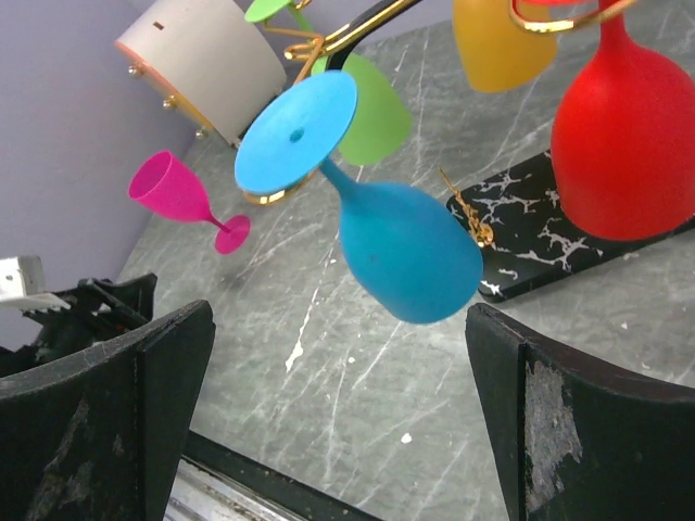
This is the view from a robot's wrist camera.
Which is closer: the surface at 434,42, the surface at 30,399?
The surface at 30,399, it seems.
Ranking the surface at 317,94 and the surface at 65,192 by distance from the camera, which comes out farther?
The surface at 65,192, by depth.
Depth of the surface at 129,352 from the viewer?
I'd estimate 3.9 inches.
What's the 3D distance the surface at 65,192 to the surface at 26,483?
About 34.8 inches.
